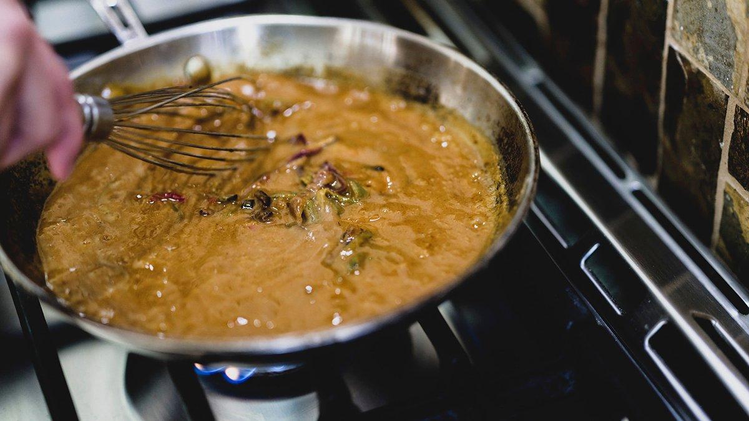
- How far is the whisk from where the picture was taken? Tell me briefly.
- 56.2 cm, roughly.
